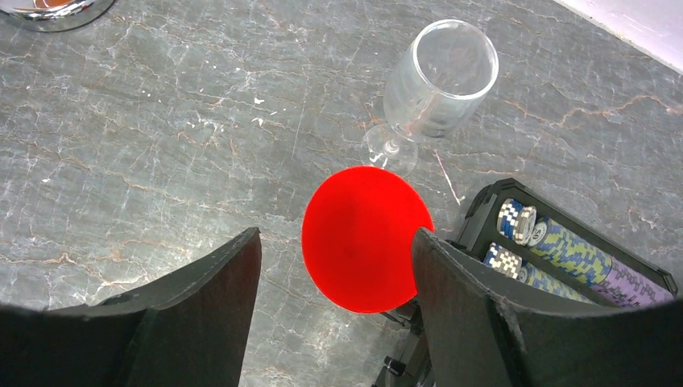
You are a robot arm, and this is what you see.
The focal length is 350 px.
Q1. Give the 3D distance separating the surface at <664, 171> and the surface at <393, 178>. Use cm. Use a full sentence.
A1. The surface at <664, 171> and the surface at <393, 178> are 43.6 centimetres apart.

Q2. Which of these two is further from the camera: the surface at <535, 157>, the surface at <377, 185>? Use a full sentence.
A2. Of the surface at <535, 157> and the surface at <377, 185>, the one sitting further away is the surface at <535, 157>.

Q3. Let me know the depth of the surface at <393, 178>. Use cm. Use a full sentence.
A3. The estimated depth of the surface at <393, 178> from the camera is 21.1 centimetres.

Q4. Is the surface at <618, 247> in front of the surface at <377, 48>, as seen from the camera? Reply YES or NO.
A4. YES

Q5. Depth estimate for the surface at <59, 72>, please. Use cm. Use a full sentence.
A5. The camera sees the surface at <59, 72> at a depth of 37.2 centimetres.

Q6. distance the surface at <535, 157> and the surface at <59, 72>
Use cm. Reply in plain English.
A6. Straight-line distance, the surface at <535, 157> to the surface at <59, 72>: 54.6 centimetres.

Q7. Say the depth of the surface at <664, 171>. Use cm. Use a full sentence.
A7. In this image, the depth of the surface at <664, 171> is roughly 43.3 centimetres.

